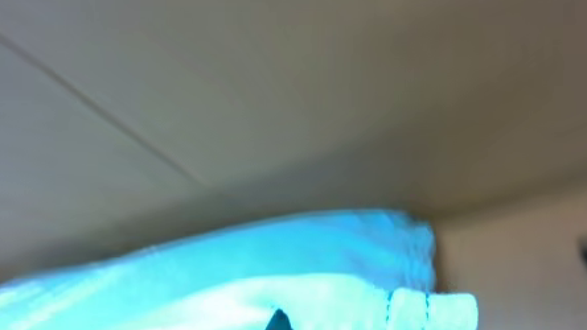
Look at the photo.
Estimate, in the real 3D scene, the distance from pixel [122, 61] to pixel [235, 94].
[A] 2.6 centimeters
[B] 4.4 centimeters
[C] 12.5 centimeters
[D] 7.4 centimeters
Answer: [D] 7.4 centimeters
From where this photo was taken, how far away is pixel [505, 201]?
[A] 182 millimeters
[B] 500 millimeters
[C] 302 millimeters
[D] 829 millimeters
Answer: [B] 500 millimeters
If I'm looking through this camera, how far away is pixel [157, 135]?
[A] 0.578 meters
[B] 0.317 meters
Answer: [B] 0.317 meters
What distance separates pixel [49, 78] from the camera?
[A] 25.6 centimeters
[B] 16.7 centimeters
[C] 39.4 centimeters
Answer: [A] 25.6 centimeters
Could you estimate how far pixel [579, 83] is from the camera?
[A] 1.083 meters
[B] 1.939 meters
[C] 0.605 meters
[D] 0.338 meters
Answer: [D] 0.338 meters
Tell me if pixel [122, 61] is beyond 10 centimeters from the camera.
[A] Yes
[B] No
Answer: [A] Yes
